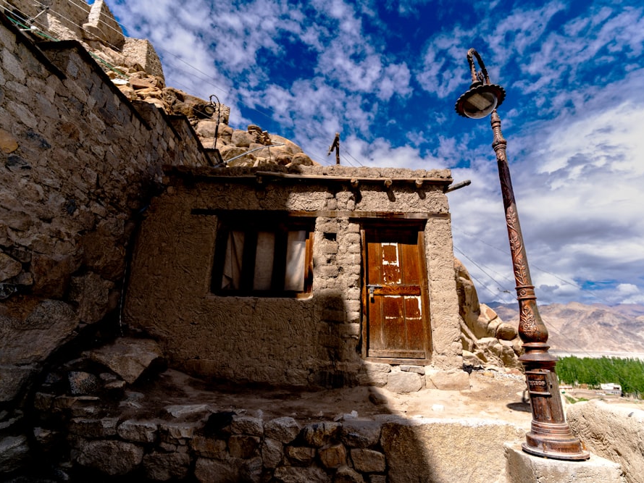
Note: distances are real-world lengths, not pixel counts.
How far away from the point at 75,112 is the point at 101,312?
8.92 ft

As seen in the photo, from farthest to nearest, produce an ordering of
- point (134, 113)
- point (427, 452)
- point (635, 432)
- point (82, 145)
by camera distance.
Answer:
1. point (134, 113)
2. point (82, 145)
3. point (427, 452)
4. point (635, 432)

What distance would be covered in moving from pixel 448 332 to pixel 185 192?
4833 millimetres

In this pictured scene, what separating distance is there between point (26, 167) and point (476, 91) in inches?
207

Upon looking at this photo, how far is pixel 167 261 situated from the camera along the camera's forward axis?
510cm

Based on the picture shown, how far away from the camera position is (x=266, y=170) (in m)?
5.43

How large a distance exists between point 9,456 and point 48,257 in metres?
2.04

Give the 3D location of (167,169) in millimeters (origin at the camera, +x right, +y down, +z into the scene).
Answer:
(-2649, -1230, 5450)

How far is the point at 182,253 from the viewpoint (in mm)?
5147

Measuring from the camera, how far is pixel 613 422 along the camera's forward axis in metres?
2.62

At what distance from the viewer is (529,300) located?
328 cm

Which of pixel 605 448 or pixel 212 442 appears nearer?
pixel 605 448

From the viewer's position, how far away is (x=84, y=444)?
10.9 feet

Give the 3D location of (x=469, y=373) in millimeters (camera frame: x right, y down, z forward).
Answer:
(2252, 2010, 4864)

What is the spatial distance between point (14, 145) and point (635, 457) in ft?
20.9

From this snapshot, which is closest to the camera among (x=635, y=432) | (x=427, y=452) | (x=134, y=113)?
(x=635, y=432)

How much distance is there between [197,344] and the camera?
476cm

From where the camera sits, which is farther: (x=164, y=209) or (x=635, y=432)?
(x=164, y=209)

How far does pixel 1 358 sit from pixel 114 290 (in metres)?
1.61

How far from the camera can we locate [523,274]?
340 cm

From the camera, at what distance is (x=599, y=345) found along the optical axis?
7813 cm

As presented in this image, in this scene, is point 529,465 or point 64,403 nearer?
point 529,465

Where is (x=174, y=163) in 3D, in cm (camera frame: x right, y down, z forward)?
(-300, -159, 645)
